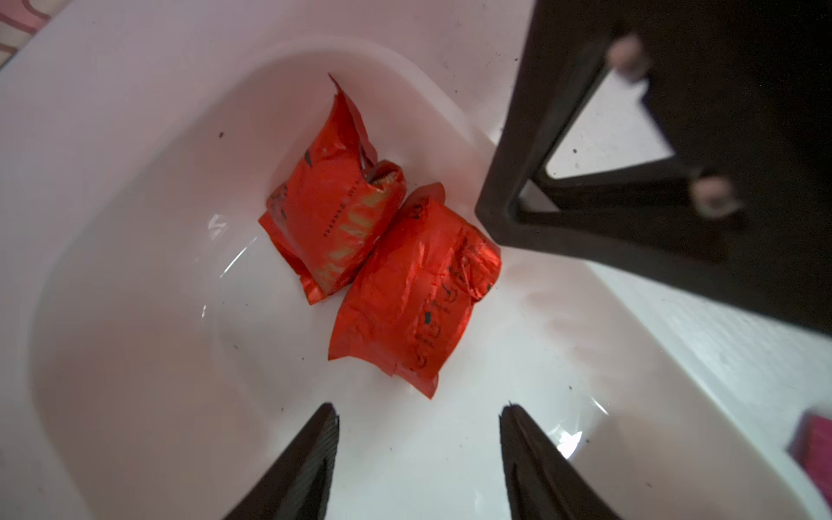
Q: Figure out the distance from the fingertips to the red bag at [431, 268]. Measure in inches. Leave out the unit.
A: 1.9
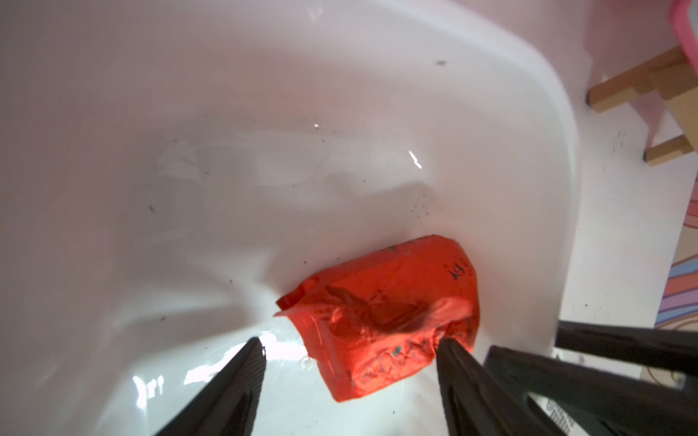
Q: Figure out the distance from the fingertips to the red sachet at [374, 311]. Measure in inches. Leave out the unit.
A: 0.7
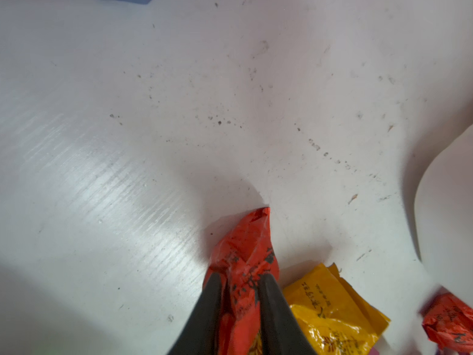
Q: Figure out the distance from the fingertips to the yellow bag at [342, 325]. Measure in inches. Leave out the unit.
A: 3.3
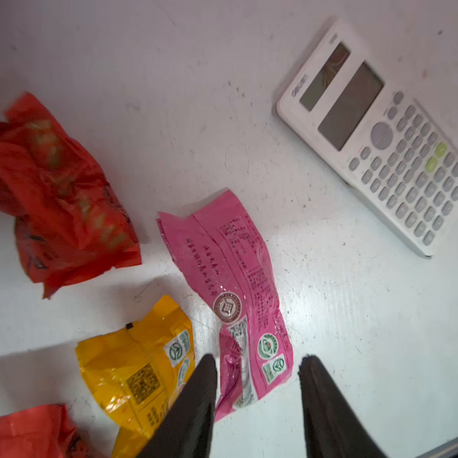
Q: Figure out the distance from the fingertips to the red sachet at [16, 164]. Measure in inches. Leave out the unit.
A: 5.6
